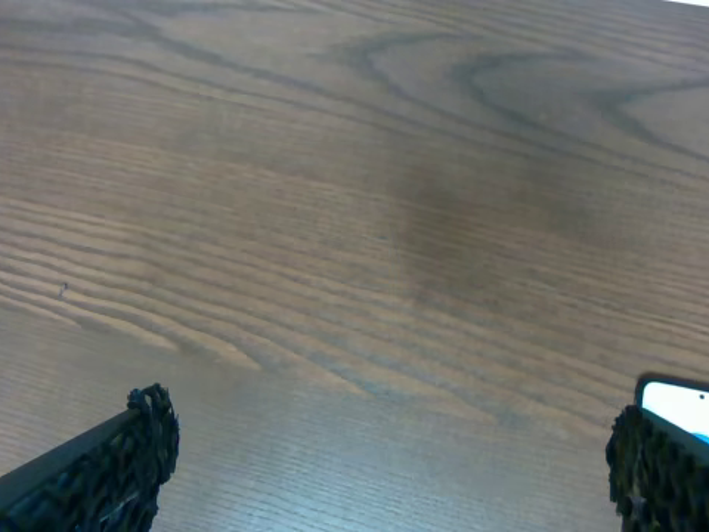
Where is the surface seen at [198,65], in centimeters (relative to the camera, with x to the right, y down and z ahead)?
(-12.6, -16.3, 39.9)

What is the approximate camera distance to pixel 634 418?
0.287ft

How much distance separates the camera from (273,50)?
395mm

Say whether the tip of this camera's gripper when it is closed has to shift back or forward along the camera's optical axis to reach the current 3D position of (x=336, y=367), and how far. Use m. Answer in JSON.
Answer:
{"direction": "forward", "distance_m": 0.230}

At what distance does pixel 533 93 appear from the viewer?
358 mm

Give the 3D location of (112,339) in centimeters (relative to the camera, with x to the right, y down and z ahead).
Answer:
(-16.8, 5.1, 34.9)

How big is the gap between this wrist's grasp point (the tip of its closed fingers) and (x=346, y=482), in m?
0.235

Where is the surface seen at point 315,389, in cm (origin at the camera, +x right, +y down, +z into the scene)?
(-2.5, 8.2, 32.3)

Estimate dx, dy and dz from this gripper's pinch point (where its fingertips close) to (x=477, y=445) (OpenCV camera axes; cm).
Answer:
(7.3, 8.1, 20.7)

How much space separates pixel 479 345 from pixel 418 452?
0.263ft

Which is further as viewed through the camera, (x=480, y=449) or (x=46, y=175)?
(x=46, y=175)

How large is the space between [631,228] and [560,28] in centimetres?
17.2

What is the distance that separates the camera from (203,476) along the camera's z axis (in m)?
0.317

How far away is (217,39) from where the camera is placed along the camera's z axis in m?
0.404

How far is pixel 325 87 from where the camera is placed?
0.380 meters

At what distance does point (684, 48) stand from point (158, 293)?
44.0cm

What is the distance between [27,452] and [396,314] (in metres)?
0.264

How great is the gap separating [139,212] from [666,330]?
0.384 metres

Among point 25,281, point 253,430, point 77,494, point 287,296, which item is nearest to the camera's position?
point 77,494

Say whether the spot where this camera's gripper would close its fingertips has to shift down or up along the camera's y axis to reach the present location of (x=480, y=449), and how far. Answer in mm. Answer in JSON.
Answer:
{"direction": "down", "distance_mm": 84}

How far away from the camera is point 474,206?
0.342 meters

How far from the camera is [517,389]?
12.09 inches

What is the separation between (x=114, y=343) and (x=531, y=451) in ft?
0.955

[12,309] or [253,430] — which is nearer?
[253,430]

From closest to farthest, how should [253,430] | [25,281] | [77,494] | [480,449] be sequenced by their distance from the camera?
[77,494]
[480,449]
[253,430]
[25,281]

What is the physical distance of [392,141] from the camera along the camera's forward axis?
0.362 metres

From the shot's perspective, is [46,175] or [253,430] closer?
[253,430]
